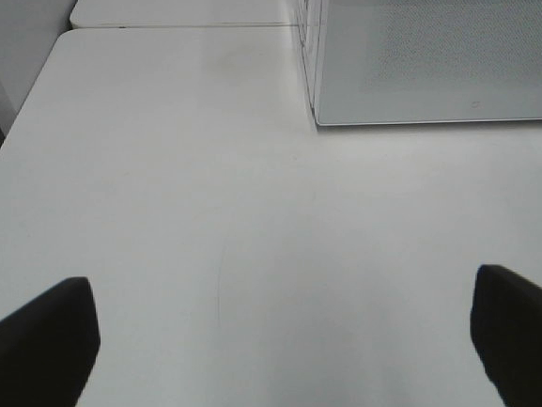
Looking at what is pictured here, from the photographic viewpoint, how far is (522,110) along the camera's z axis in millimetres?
525

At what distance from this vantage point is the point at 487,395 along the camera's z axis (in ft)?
1.167

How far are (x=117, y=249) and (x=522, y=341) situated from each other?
1.306 ft

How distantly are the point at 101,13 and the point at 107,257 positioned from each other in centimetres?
47.2

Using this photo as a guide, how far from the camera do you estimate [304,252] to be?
44.0 centimetres

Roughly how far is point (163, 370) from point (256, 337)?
0.249 feet

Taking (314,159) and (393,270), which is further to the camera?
(314,159)

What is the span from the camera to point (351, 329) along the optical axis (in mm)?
390

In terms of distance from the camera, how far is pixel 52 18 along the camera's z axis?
0.679 metres

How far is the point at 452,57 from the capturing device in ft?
1.531

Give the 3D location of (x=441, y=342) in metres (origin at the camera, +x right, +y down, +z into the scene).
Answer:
(0.138, 0.112, 0.382)

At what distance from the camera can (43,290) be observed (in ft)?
1.370

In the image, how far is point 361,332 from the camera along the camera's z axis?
1.274ft

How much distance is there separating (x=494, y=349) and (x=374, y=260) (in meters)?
0.325

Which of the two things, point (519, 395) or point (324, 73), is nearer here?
point (519, 395)

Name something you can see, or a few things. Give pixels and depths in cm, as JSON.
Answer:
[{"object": "desk", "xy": [216, 209], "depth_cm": 47.4}]

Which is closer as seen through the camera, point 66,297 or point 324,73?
point 66,297

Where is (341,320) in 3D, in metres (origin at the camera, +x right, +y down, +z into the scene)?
(0.059, 0.098, 0.396)
